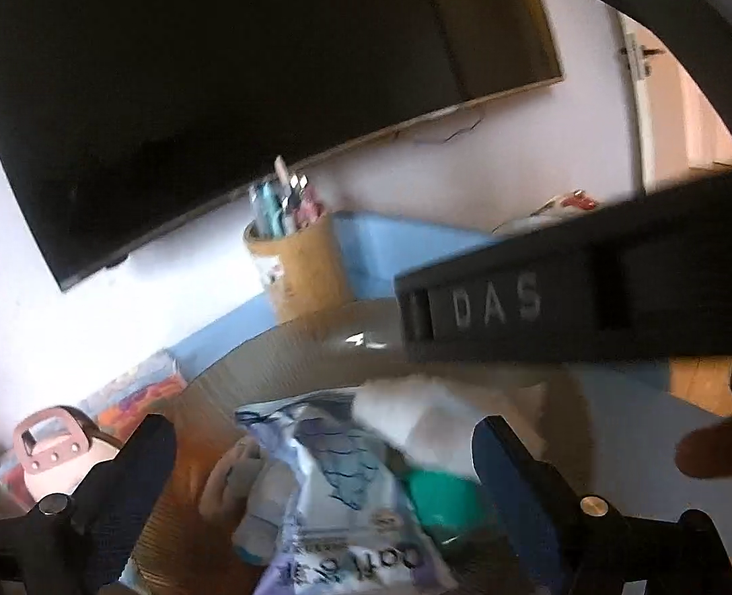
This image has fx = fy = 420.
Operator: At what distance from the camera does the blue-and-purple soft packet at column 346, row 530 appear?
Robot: 0.170 meters
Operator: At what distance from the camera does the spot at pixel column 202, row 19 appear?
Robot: 0.325 meters
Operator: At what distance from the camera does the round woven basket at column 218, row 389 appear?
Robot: 0.298 meters
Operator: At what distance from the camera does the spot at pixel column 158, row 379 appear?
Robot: 0.426 meters
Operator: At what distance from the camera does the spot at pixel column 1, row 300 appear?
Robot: 0.351 meters
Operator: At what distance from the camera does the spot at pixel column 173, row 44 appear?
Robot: 0.317 meters
